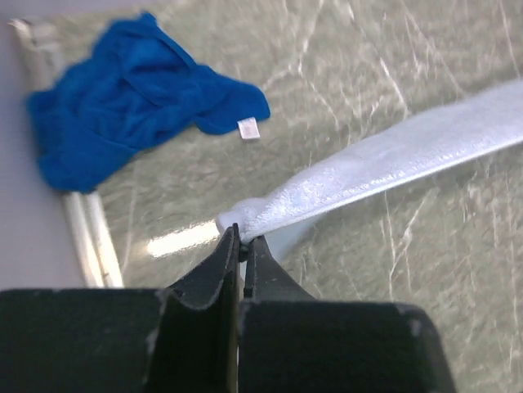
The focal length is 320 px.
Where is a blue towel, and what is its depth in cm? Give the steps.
Location: (140, 90)
Edges: (109, 27), (157, 145)
Apparent span = √((157 − 109)² + (145 − 27)²) = 127 px
Physical span ≈ 16.7 cm
Depth = focal length × physical span / apparent span = 320 × 16.7 / 127 = 42.1 cm
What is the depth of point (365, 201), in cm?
46.4
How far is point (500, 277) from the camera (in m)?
0.478
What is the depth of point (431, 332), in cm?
3.2
